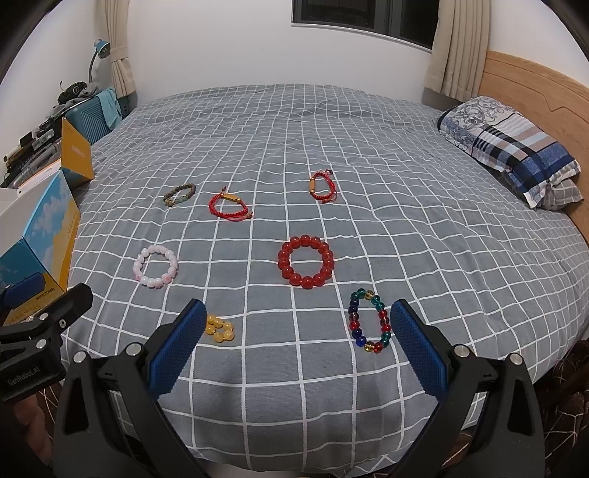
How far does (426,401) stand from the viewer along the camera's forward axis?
14.8cm

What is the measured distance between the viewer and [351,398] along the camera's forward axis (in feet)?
0.513

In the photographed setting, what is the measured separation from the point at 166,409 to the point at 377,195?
1.401ft

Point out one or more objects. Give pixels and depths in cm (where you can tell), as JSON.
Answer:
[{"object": "red bead bracelet", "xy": [304, 262]}, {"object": "grey checked bedspread", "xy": [294, 147], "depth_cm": 53.8}]

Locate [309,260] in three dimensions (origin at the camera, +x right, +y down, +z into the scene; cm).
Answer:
(1.0, 2.5, 27.3)

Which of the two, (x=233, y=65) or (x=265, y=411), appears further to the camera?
(x=233, y=65)

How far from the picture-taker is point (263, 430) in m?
0.132

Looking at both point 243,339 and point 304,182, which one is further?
point 304,182

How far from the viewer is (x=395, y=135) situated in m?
0.693

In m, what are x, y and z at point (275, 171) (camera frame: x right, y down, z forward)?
(-0.048, -0.132, 0.425)

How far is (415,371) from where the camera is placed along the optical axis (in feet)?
0.249

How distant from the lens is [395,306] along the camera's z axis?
4.12 inches

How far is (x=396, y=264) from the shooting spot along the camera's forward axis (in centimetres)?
27.4

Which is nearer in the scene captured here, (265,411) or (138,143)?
(265,411)

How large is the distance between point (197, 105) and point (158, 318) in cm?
101.0

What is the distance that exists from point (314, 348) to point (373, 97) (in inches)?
46.02

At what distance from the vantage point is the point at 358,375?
0.170 meters

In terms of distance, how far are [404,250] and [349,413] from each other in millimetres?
220
